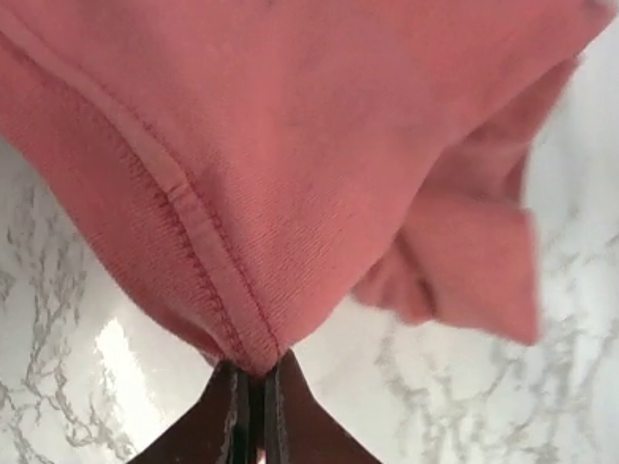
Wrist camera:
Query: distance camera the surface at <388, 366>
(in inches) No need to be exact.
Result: around 11 in
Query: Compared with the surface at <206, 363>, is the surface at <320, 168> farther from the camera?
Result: no
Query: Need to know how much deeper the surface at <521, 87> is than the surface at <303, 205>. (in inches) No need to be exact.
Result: around 3 in
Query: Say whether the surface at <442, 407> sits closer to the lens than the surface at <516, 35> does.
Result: no
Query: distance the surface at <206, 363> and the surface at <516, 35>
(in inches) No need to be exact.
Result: around 6 in
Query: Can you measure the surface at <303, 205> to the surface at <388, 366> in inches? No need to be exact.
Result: around 5 in
